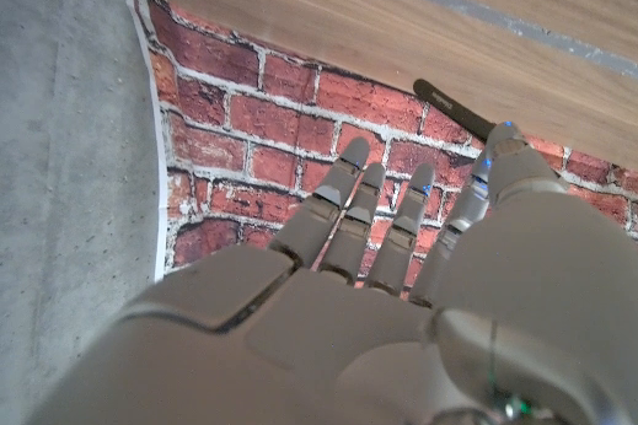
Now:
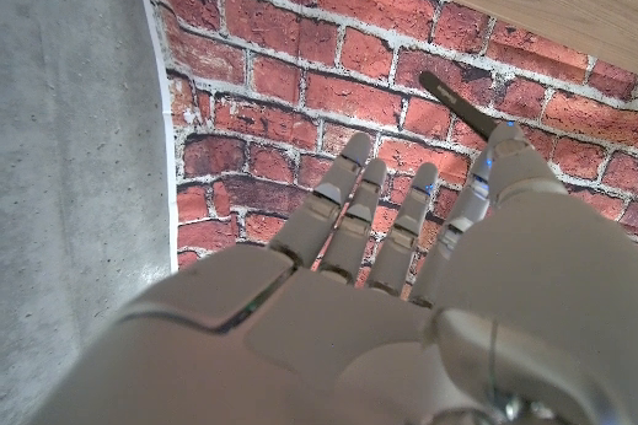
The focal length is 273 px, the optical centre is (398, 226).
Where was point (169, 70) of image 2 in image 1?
[169, 168]
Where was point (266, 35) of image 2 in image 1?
[266, 128]
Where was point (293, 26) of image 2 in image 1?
[292, 121]
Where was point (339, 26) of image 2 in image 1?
[336, 122]
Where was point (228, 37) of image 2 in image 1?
[230, 131]
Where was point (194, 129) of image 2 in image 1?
[189, 219]
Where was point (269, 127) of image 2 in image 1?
[264, 209]
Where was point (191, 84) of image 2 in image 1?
[190, 176]
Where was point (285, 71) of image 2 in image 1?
[283, 159]
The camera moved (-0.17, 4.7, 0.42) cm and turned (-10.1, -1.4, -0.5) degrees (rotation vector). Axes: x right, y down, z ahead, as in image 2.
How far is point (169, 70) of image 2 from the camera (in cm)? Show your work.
Same point in image 1: (169, 168)
Lens distortion: small, but non-square pixels can throw off triangulation
Depth by eye ≈ 35.4 cm
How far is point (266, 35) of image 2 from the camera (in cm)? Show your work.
Same point in image 1: (266, 128)
Lens distortion: small, but non-square pixels can throw off triangulation
Depth by eye ≈ 45.6 cm
